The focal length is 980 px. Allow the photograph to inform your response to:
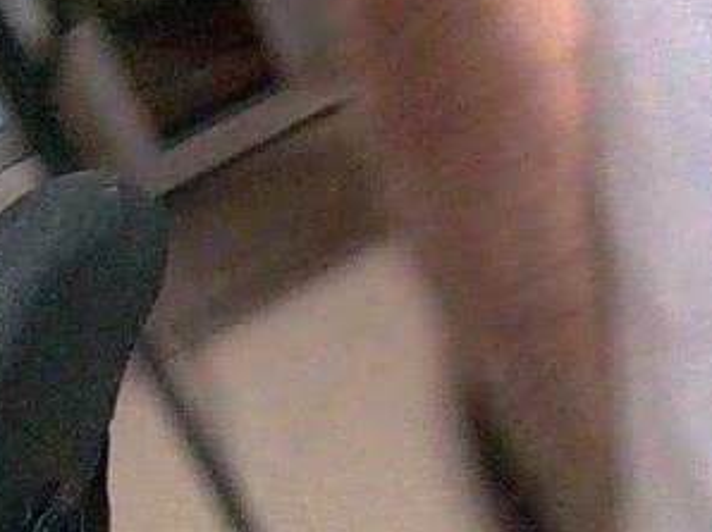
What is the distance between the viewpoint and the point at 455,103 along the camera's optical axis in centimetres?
46.1

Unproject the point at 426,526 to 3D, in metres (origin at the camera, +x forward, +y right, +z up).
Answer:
(0.992, 0.070, -0.255)

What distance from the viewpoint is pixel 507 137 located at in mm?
451

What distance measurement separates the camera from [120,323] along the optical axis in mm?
92

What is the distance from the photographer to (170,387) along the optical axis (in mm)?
875

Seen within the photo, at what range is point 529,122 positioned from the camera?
45.3 cm

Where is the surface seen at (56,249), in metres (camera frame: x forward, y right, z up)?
(0.081, -0.025, 0.001)

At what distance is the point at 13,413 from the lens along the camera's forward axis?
7.0 cm

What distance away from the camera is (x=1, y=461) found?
0.229 feet

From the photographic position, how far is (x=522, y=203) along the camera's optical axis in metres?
0.443

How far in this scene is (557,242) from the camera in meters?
0.437
